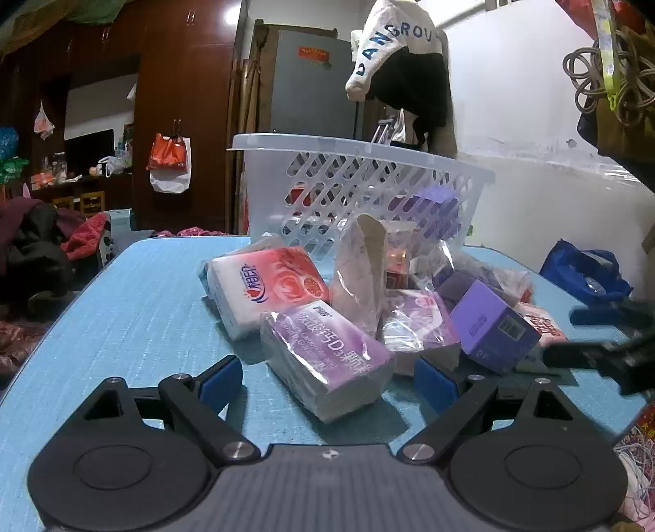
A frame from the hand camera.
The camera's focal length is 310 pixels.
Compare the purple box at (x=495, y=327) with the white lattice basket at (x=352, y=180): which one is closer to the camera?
purple box
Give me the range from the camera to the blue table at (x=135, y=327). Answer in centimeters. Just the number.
18.3
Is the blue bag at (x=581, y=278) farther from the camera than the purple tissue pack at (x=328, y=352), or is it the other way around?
blue bag
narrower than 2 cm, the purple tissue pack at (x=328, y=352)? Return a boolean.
False
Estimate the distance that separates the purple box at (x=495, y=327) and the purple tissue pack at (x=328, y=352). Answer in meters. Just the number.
0.093
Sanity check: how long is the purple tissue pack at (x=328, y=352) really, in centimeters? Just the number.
6.6
